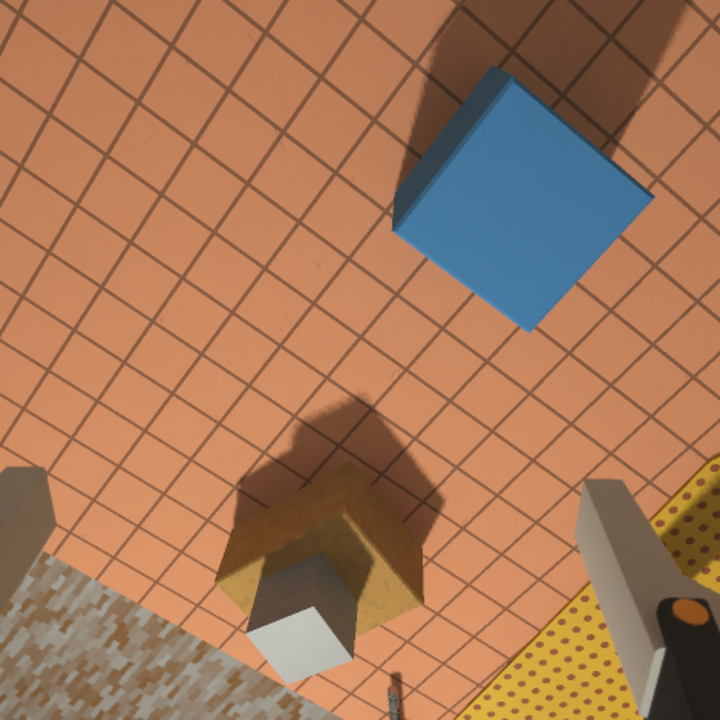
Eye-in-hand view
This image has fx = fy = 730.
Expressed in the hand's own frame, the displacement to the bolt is 1.7cm to the right, 21.3cm down and 12.9cm forward.
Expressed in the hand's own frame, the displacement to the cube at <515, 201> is 4.8cm to the right, 3.3cm up and 8.9cm forward.
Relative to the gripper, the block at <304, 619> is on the left.
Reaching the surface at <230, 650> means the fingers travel 5.8cm to the left, 19.1cm down and 14.0cm forward.
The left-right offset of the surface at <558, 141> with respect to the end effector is 5.8cm to the right.
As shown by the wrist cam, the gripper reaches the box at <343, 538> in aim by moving down.
